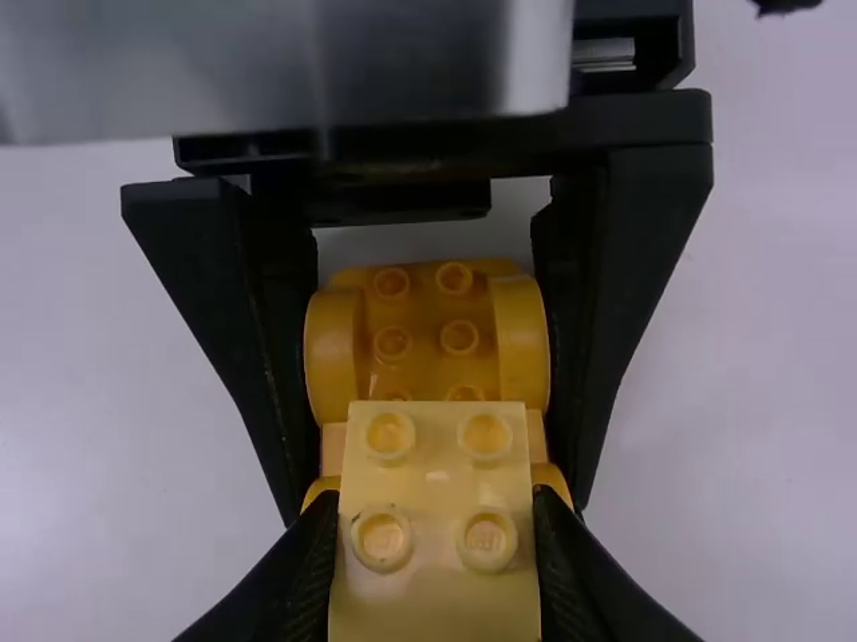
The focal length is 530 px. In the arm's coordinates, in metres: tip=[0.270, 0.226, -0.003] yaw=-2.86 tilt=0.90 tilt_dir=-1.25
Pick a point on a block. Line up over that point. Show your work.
Block: at (435, 514)
Spot straight below the gripper: (433, 519)
Offset right in the image ≈ 0.001 m
Offset up in the image ≈ 0.000 m
Image right, in the arm's axes = (cos(yaw), sin(yaw)) = (cos(-2.86), sin(-2.86)) = (-0.961, -0.278)
Image up, in the arm's axes = (-sin(yaw), cos(yaw)) = (0.278, -0.961)
Move = offset right * image right + offset up * image up = 0.001 * (-0.961, -0.278) + 0.000 * (0.278, -0.961) = (-0.001, 0.000) m
Goal = tip + move = (0.270, 0.226) + (-0.001, 0.000) = (0.269, 0.226) m
Length of the move = sqrt((-0.001)^2 + 0.000^2) = 0.001 m
Already lined up (within 0.02 m)? 0.001 < 0.02, so yes
